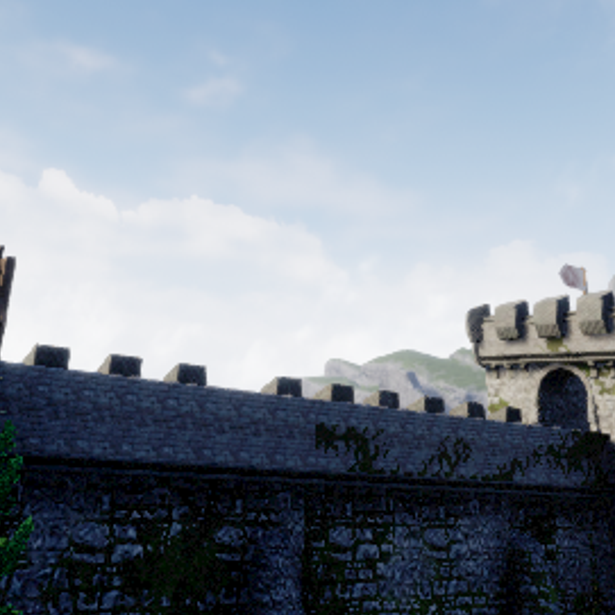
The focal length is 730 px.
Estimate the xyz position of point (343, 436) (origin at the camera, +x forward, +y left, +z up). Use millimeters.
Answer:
(29459, -1104, -4581)

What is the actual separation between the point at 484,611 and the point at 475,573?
148cm

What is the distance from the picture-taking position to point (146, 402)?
79.8ft

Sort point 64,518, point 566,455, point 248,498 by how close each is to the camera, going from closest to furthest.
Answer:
point 64,518 → point 248,498 → point 566,455

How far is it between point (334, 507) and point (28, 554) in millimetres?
11590

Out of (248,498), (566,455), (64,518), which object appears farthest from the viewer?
(566,455)

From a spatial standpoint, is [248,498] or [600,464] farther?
[600,464]

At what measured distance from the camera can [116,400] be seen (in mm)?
23654

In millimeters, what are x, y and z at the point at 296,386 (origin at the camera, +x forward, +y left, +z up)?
(33626, 768, -3206)

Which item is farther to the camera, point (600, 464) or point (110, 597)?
point (600, 464)

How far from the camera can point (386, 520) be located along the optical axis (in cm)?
3105

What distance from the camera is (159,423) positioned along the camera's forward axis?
80.7ft

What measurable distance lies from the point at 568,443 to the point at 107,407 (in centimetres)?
2355

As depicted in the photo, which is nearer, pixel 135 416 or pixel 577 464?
pixel 135 416

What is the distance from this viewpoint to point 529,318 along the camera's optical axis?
43739 millimetres

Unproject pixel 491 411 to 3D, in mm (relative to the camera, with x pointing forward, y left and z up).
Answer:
(45674, -10110, -5429)

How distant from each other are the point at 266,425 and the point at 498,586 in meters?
13.7

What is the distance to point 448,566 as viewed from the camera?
32.9 m

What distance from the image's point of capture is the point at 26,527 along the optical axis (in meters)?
14.2

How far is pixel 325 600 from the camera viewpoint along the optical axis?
28831 mm

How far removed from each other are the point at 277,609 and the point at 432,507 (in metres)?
8.76

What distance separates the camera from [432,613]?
1261 inches

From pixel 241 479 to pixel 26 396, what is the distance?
8.28 meters
